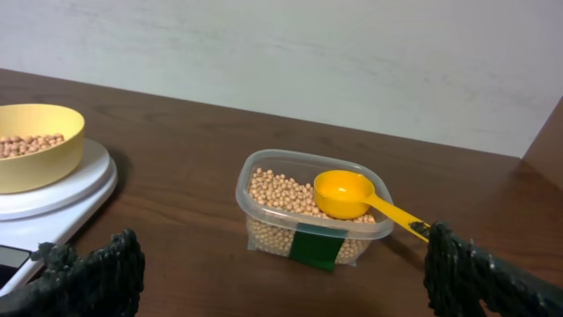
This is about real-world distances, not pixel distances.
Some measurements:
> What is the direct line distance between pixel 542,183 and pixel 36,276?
Around 29.7 in, point to point.
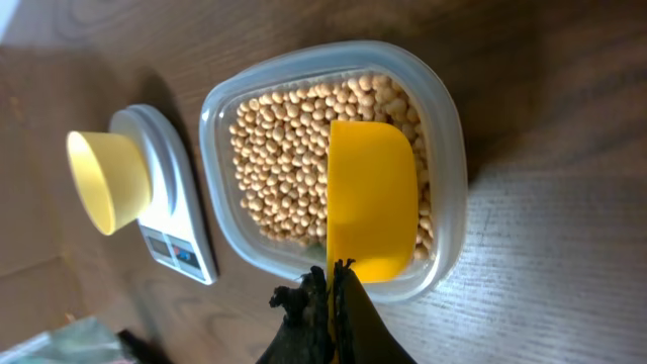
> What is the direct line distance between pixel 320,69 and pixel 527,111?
Around 4.0 in, point to point.
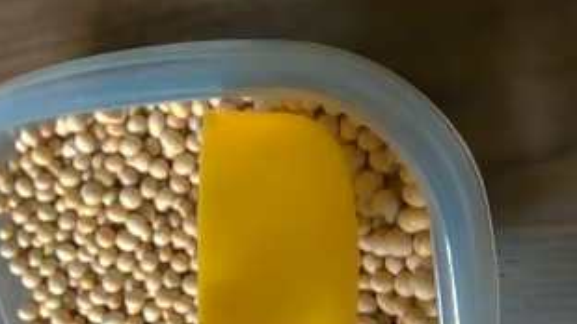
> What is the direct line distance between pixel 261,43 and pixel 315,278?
Around 2.1 in, point to point.
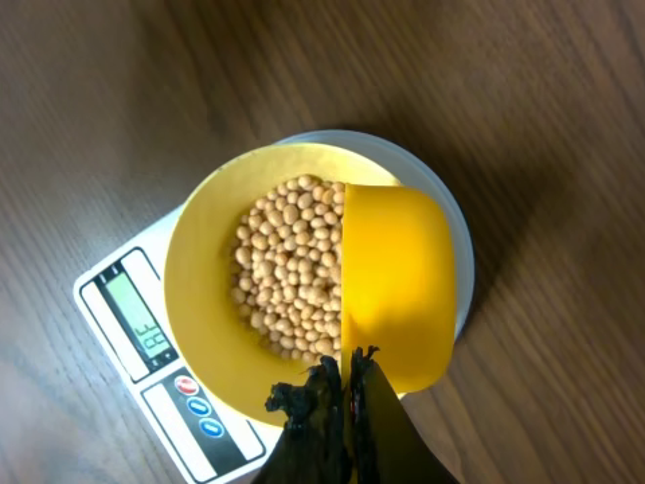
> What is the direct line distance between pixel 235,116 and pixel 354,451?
Around 9.0 in, point to point.
